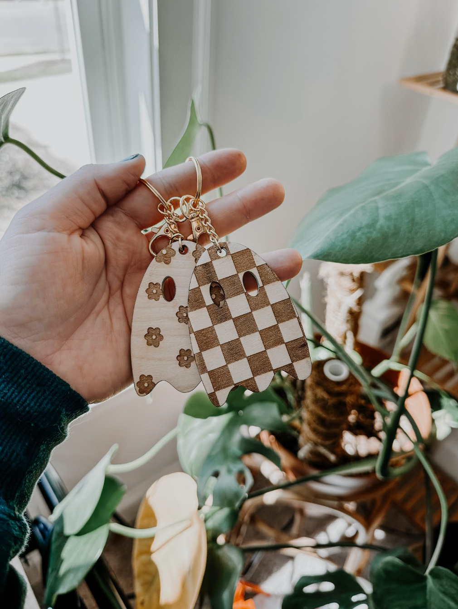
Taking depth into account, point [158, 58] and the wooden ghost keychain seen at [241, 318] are 7 in apart.
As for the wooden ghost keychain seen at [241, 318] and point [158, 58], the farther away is point [158, 58].
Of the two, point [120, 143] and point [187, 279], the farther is point [120, 143].
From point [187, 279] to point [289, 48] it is 9 in.
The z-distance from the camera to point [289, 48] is 18 in.
